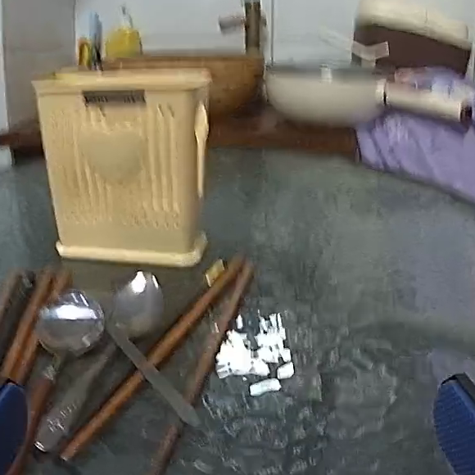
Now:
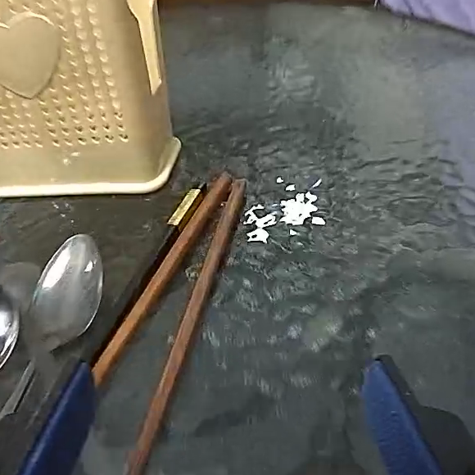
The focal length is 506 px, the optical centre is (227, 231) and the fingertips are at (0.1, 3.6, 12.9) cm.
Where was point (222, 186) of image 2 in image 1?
[238, 263]
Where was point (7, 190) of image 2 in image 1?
[76, 251]
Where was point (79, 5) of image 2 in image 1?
[164, 127]
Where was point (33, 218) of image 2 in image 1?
[95, 272]
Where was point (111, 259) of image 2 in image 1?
[165, 292]
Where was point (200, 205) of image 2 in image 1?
[223, 273]
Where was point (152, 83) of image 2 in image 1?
[199, 192]
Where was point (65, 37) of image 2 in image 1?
[149, 148]
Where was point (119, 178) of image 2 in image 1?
[167, 251]
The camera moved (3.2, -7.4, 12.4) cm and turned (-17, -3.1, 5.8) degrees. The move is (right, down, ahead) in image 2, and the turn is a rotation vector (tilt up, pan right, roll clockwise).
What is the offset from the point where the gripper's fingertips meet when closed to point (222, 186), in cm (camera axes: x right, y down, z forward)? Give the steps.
Match in image 1: (238, 263)
Lens distortion: small
With the camera's turn undone = (238, 263) rotated by (17, 3.1, -5.8) degrees = (262, 108)
Shift in y = 108 - 186 = -78 px
Pixels from centre = 108 - 231 = -123 px
Depth = (focal length · move down - pixels from centre · move ahead) / shift = (506 · (-7.4) - (-123) · 12.4) / (-78) = (-3744.4 - (-1525.2)) / (-78) = -2219.2 / (-78) = 28.5 cm
Right of the camera = (x - centre x) · depth / focal length = (222 - 227) · 28.5 / 506 = -0.3 cm
Down from the camera = (y - centre y) · depth / focal length = (186 - 231) · 28.5 / 506 = -2.5 cm
From the fingertips = (right, down, depth) - fingertips = (-0.3, -2.5, 28.5) - (0.1, 3.6, 12.9) = (-0.4, -6.1, 15.6) cm
Between the fingers? no
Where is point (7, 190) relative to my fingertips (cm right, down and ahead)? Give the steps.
Match in image 1: (76, 251)
Lens distortion: too large to triangulate
Estimated depth ≈ 32.1 cm
Right of the camera ≈ -15.0 cm
Down from the camera ≈ -2.8 cm
From the fingertips = (right, down, depth) - fingertips = (-15.0, -2.8, 32.1) - (0.1, 3.6, 12.9) = (-15.1, -6.4, 19.2) cm
Between the fingers? no
